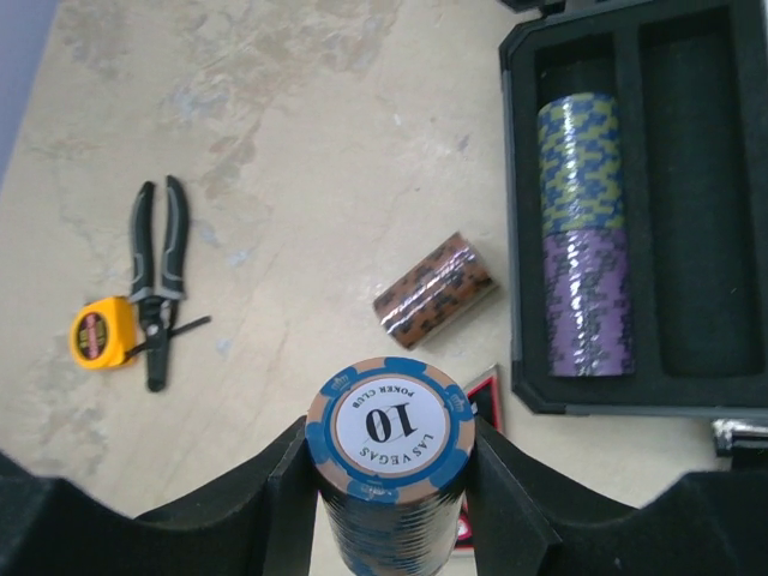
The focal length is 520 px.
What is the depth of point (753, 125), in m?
0.232
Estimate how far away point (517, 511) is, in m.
0.075
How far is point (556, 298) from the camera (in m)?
0.249
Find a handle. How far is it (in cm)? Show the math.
Pixel: (173, 252)
Opposite edges: (172, 299), (178, 182)
Apparent span = √((178 − 172)² + (299 − 182)²) = 117 px
Real span ≈ 9.7 cm
Distance from the camera = focal length × real span / apparent span = 520 × 9.7 / 117 = 43.1 cm
